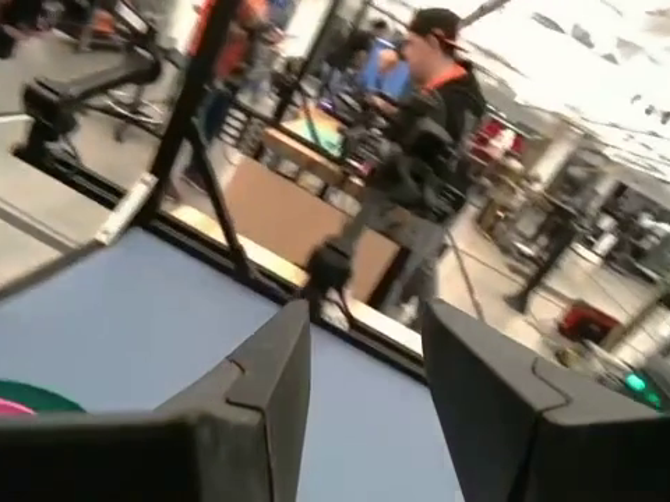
Prompt: Is pixel (x=666, y=180) nearer than 8 m to the camera or not?
Response: yes

Prompt: I'd like the distance from the camera to pixel (x=278, y=67). A rough figure will do.
Response: 3.3 m

Prompt: What's the distance from my viewpoint to pixel (x=271, y=142)? A rough figure will do.
Response: 2.4 m

Prompt: How much farther away does pixel (x=514, y=325) sit than pixel (x=338, y=28)? A rough figure will do.
Response: 1.5 m

Prompt: What is the distance between the camera and pixel (x=559, y=41)? A rough figure will do.
Response: 4.9 m

Prompt: Calculate the distance from pixel (x=278, y=67) to pixel (x=666, y=180). A rough figure will do.
Response: 4.2 m

